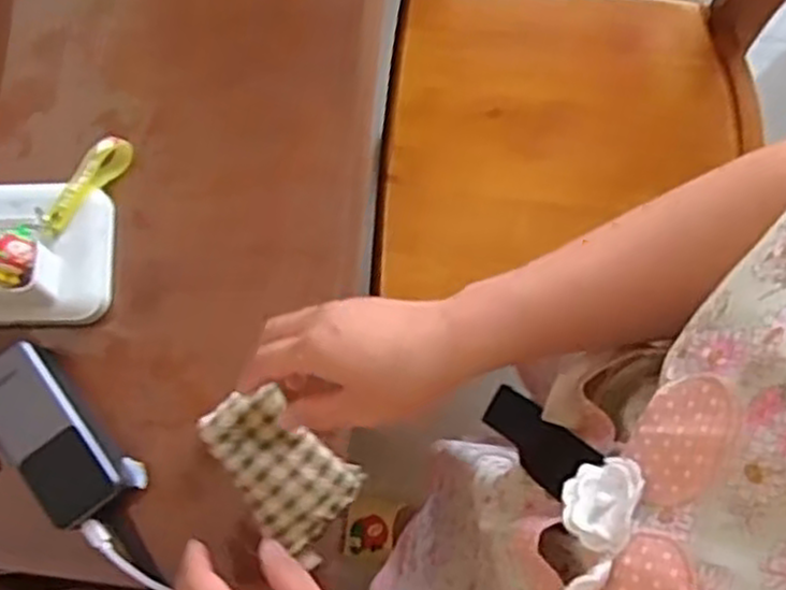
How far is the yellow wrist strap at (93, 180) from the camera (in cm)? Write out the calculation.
Edges: (42, 229), (129, 142)
Physical span ≈ 9.1 cm
Span in pixels = √((129 − 42)² + (229 − 142)²) = 123 px
Focal length ≈ 800 px
Distance from the camera = focal length × physical span / span in pixels = 800 × 9.1 / 123 = 59.2 cm
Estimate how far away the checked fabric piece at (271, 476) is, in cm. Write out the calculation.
Edges: (215, 407), (333, 523)
Physical span ≈ 11.4 cm
Span in pixels = √((333 − 215)² + (523 − 407)²) = 165 px
Distance from the camera = focal length × physical span / span in pixels = 800 × 11.4 / 165 = 55.3 cm
